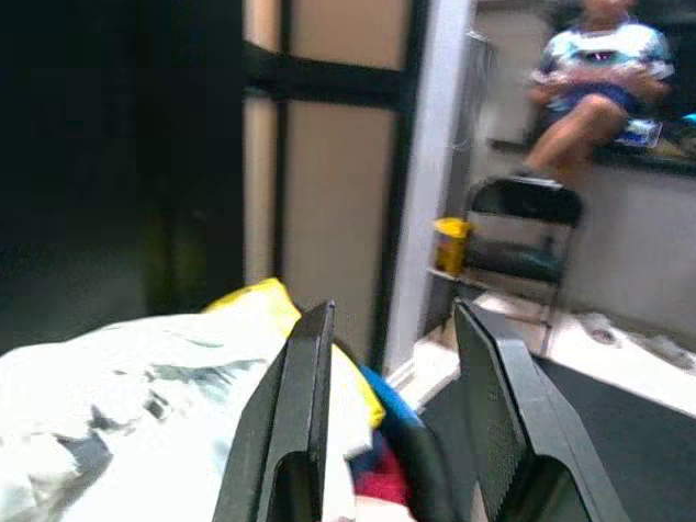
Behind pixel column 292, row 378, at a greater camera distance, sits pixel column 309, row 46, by 781mm.
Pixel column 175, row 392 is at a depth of 294mm.
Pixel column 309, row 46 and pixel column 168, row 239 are 608mm apart.
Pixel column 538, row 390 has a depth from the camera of 77mm.
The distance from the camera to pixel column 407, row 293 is 1270mm.
